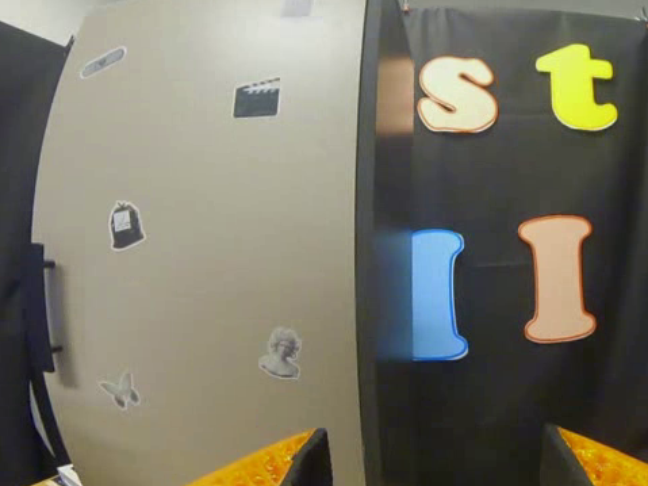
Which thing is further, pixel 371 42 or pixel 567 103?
pixel 567 103

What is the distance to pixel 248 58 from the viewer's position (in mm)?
423

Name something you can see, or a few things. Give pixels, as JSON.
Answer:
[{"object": "handle", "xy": [42, 325]}]

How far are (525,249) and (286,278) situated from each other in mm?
644

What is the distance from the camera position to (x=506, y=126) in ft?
2.95

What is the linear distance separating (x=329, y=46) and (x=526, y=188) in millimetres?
651

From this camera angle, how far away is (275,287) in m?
0.41

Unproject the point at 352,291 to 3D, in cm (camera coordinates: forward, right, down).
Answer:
(39.7, 2.5, 5.1)

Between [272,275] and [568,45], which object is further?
[568,45]

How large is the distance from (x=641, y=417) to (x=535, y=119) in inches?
32.96

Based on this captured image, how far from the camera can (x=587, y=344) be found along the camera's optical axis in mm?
813

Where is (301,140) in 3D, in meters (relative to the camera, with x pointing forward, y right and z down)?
(0.409, -0.025, -0.111)

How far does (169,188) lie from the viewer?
439mm

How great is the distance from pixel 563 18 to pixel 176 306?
1205 millimetres

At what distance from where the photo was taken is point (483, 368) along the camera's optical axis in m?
0.85

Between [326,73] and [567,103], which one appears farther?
[567,103]

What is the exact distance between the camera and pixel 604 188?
83.5 centimetres

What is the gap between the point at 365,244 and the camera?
1.258 ft
